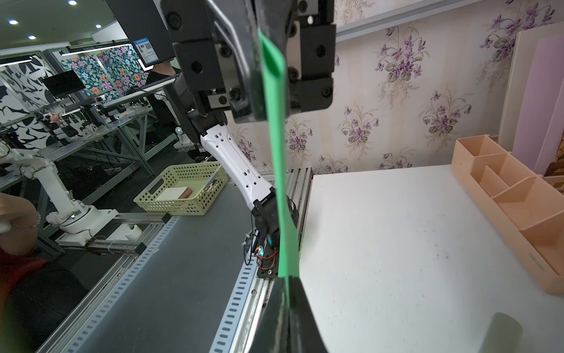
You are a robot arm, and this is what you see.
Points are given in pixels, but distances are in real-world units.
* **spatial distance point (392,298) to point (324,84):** 39.9 cm
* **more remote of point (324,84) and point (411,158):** point (411,158)
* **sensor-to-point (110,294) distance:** 53.9 cm
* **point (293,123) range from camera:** 68.3 cm
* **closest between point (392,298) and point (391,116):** point (392,298)
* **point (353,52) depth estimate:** 53.3 cm
